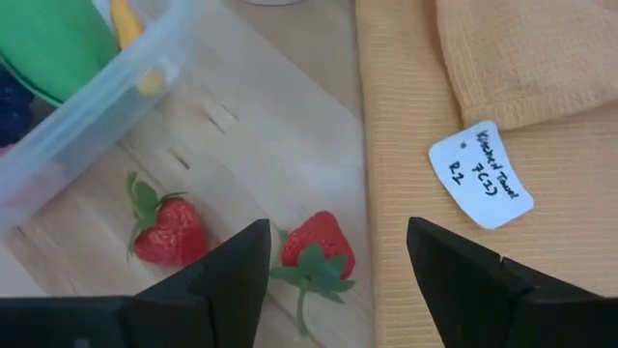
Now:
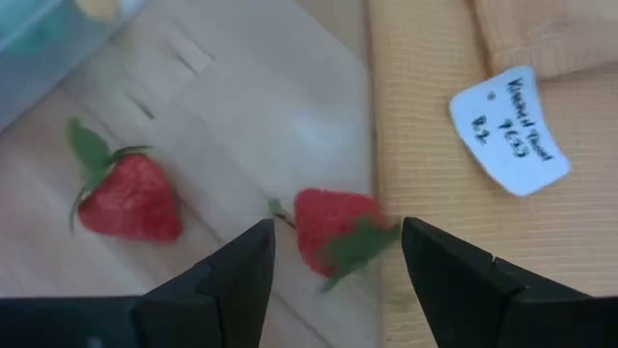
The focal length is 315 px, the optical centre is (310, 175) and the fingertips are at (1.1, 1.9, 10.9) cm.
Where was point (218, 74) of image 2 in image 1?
[241, 131]
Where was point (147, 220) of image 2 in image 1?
[185, 252]
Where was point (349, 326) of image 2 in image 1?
[345, 334]
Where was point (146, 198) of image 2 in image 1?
[184, 234]
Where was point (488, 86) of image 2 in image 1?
[460, 137]
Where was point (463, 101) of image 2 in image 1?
[441, 148]
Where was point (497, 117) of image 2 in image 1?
[470, 162]
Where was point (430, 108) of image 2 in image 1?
[413, 155]
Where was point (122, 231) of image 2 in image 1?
[166, 261]
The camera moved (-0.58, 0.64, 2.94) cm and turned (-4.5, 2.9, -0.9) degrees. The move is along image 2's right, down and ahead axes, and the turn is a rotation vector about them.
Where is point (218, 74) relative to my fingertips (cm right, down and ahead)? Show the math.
Match in image 1: (241, 131)
Lens distortion: small
With the camera's turn undone = (241, 131) rotated by (4.5, -2.9, 0.9) degrees = (224, 103)
Shift in y = 103 - 74 = 29 px
Pixels from centre = 103 - 175 = -72 px
Depth = (focal length * move down - pixels from centre * move ahead) / shift = (315 * 0.64 - (-72) * 2.94) / 29 = (201.6 - (-211.68)) / 29 = 413.28 / 29 = 14.3 cm
Right of the camera = (x - centre x) * depth / focal length = (218 - 310) * 14.3 / 315 = -4.2 cm
Down from the camera = (y - centre y) * depth / focal length = (74 - 175) * 14.3 / 315 = -4.6 cm
Offset = (right, down, depth) - fingertips = (-4.2, -4.6, 14.3) - (1.1, 1.9, 10.9) = (-5.3, -6.5, 3.4) cm
Would the fingertips close on that exact spot? no
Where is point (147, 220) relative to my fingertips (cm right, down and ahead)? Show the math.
Match in image 1: (185, 252)
Lens distortion: small
With the camera's turn undone = (185, 252) rotated by (4.5, -2.9, 0.9) degrees = (167, 225)
Shift in x = 167 - 147 = 20 px
Pixels from centre = 167 - 310 = -143 px
Depth = (focal length * move right - pixels from centre * move ahead) / shift = (315 * (-0.58) - (-143) * 2.94) / 20 = (-182.7 - (-420.42)) / 20 = 237.72 / 20 = 11.9 cm
Right of the camera = (x - centre x) * depth / focal length = (147 - 310) * 11.9 / 315 = -6.2 cm
Down from the camera = (y - centre y) * depth / focal length = (220 - 175) * 11.9 / 315 = 1.7 cm
Offset = (right, down, depth) - fingertips = (-6.2, 1.7, 11.9) - (1.1, 1.9, 10.9) = (-7.3, -0.2, 1.0) cm
Would the fingertips close on that exact spot? no
